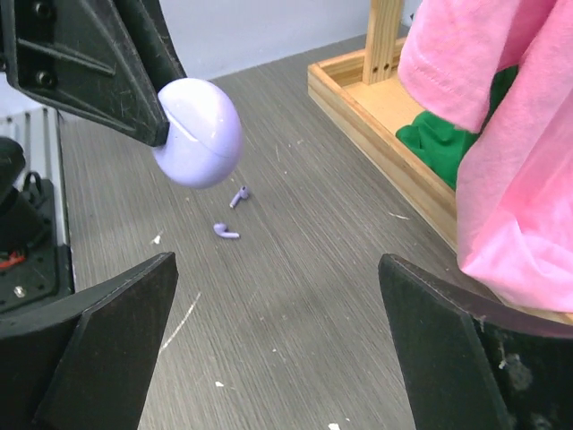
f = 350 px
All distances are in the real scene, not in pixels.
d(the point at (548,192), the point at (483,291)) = 11.1 cm
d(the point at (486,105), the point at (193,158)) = 16.9 cm
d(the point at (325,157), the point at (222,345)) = 28.6 cm
